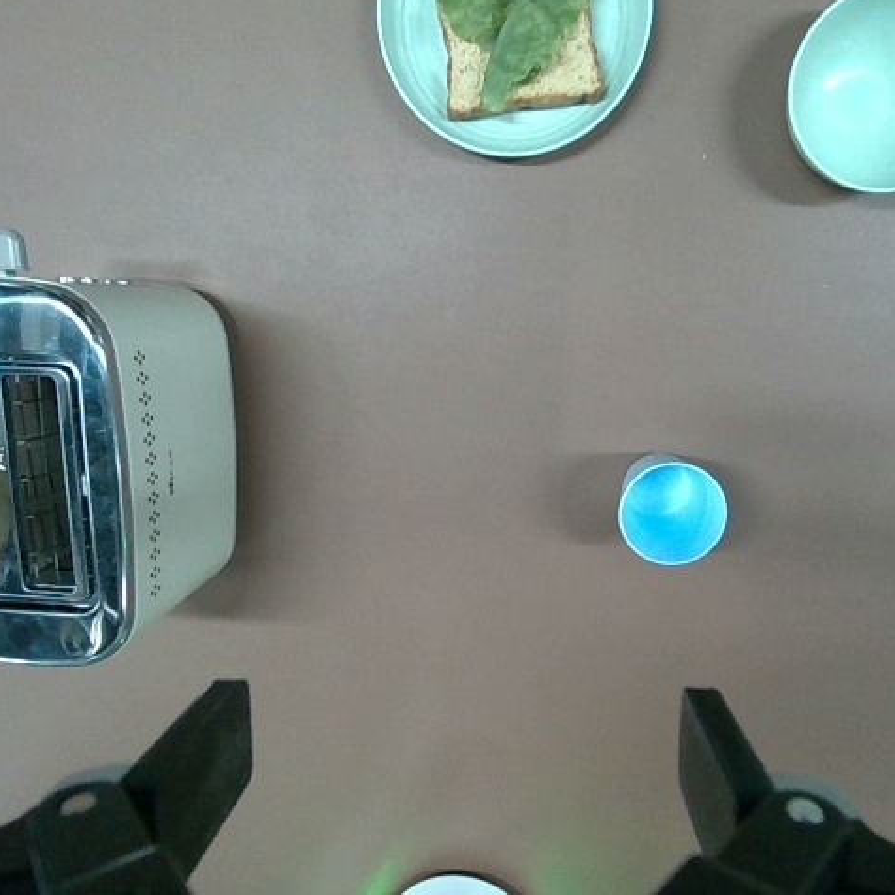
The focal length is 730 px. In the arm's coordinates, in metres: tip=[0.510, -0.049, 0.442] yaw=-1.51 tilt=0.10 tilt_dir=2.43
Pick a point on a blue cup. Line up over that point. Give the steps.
Blue cup: pixel (671, 504)
Spot straight below the gripper: (538, 439)
Offset right in the image ≈ 0.107 m
Offset up in the image ≈ -0.050 m
Image right, in the arm's axes = (cos(yaw), sin(yaw)) = (cos(-1.51), sin(-1.51)) = (0.061, -0.998)
Image up, in the arm's axes = (-sin(yaw), cos(yaw)) = (0.998, 0.061)
Move = offset right · image right + offset up · image up = 0.107 · (0.061, -0.998) + (-0.050) · (0.998, 0.061) = (-0.043, -0.110) m
New position = tip + move = (0.510, -0.049) + (-0.043, -0.110) = (0.467, -0.159) m
Distance to move = √((-0.043)² + (-0.110)²) = 0.118 m
Lined up before moving (within 0.02 m)? 0.118 ≥ 0.02, so no
